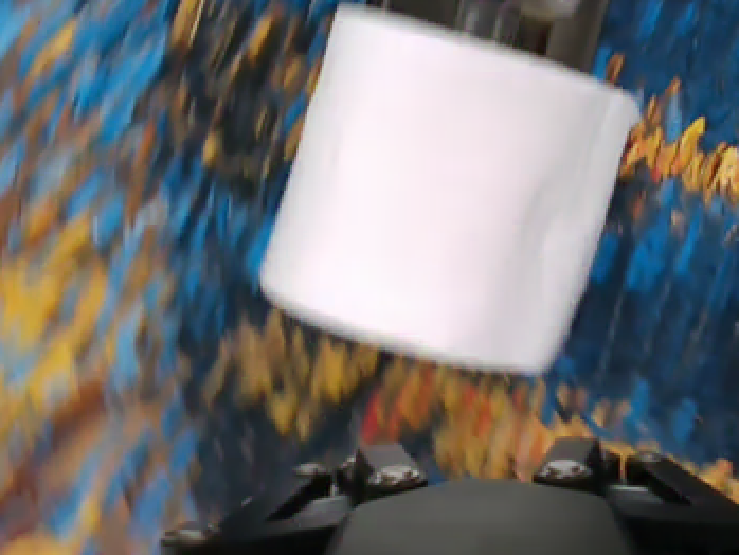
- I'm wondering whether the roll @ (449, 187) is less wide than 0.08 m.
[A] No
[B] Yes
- A
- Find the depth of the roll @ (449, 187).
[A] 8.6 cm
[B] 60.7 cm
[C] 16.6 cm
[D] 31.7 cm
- D
